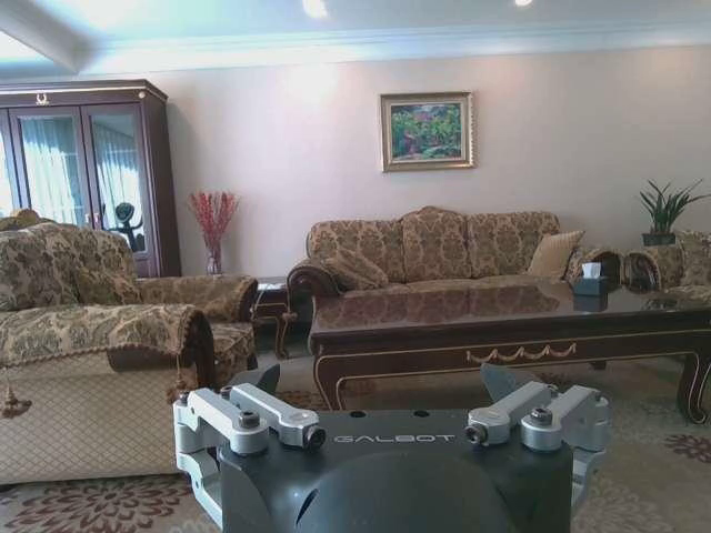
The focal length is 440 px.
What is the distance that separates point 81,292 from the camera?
1.775 meters

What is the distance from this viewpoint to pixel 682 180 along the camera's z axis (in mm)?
3771

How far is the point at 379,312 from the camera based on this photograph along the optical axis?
1975 millimetres

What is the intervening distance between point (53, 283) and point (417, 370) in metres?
1.428

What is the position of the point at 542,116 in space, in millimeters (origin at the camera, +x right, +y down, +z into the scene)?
(1584, -1330, 3694)

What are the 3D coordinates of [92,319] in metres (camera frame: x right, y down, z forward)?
(-0.852, 0.152, 1.403)

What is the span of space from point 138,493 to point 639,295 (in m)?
2.252

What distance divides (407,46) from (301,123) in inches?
42.70

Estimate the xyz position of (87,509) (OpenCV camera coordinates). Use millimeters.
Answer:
(-901, 794, 1450)

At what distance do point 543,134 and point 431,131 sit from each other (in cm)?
96.8

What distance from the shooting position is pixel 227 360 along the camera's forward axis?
178.4 centimetres

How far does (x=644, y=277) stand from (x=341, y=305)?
1974mm

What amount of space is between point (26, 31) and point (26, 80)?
2.637ft

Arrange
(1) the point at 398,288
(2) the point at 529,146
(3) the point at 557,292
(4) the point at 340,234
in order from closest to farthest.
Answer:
(3) the point at 557,292, (1) the point at 398,288, (4) the point at 340,234, (2) the point at 529,146

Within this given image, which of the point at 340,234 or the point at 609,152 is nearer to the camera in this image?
the point at 340,234

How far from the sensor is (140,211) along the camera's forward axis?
130.21 inches

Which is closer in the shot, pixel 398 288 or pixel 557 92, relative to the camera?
pixel 398 288

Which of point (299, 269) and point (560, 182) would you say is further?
point (560, 182)

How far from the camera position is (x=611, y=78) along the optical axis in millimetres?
3686

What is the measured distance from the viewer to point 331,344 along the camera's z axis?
5.545ft

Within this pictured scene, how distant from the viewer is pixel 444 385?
2.396m

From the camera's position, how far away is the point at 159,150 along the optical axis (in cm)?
338.3

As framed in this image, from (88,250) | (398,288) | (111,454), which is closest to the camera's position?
(111,454)
